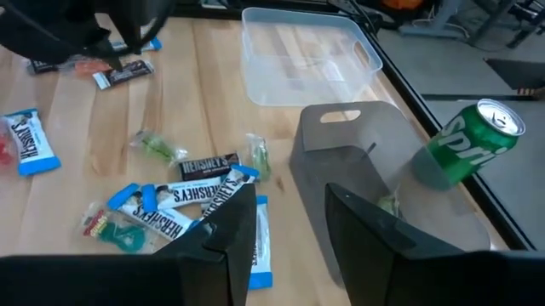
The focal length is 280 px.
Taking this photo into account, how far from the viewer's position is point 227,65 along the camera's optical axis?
45.1 cm

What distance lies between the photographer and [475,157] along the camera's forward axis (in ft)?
1.039

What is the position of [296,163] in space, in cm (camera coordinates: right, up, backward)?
(3.4, -1.7, -35.8)

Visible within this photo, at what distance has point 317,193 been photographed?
13.37 inches

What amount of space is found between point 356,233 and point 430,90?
235.0 centimetres

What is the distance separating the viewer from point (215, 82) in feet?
1.386

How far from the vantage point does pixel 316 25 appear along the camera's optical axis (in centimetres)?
58.5

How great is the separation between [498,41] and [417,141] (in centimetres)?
354.3

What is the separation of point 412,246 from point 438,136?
0.347 meters

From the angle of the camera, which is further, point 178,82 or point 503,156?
point 503,156

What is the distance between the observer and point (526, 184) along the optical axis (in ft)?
5.482

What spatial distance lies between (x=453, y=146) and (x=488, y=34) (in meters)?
3.541

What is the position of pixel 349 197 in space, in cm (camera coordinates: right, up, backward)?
(2.6, -1.6, -9.2)

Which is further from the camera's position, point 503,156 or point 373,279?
point 503,156

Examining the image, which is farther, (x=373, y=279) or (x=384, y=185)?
(x=384, y=185)

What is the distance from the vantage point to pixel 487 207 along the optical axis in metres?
0.372

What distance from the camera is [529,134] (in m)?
1.987

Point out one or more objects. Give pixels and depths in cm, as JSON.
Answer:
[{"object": "can", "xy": [465, 153], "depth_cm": 31.9}]
